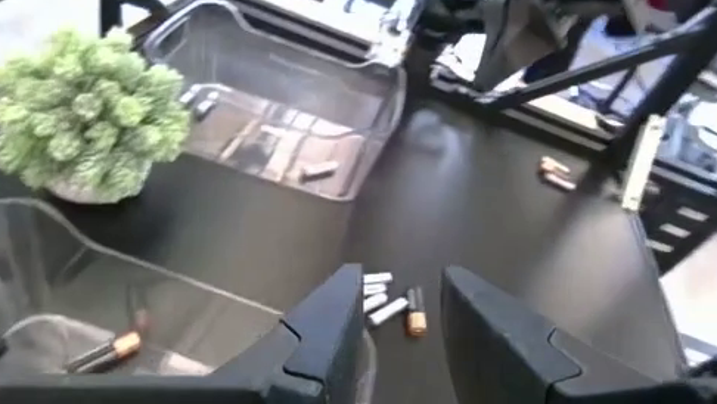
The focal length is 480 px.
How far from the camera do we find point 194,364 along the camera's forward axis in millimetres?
347

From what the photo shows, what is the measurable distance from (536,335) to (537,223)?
570 mm

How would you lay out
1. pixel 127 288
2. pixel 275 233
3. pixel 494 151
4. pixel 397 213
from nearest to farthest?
pixel 127 288, pixel 275 233, pixel 397 213, pixel 494 151

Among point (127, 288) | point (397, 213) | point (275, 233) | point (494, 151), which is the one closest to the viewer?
point (127, 288)

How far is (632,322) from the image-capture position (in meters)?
0.520

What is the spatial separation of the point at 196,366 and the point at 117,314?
68 millimetres

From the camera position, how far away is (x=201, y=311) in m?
0.321

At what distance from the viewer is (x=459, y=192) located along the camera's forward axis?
602 mm

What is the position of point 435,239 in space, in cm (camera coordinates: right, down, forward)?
(8.5, 4.1, 52.5)

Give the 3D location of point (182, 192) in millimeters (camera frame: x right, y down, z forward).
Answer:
(-173, -9, 468)

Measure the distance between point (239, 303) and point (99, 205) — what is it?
206mm

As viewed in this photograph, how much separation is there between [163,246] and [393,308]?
0.689ft

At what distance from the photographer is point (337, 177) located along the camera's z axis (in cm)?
54.9

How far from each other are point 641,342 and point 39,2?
2619 mm

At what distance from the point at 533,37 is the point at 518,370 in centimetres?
38.5

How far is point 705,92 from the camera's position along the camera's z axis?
263.2 cm

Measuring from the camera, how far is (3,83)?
35.1 centimetres

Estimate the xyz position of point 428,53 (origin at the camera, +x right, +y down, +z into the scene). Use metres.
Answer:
(0.110, -0.233, 0.753)

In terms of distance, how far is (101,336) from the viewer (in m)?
0.343

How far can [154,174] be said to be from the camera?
473mm

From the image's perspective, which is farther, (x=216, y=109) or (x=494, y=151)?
(x=494, y=151)

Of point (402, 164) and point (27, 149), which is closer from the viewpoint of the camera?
point (27, 149)

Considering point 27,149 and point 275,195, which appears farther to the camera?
point 275,195
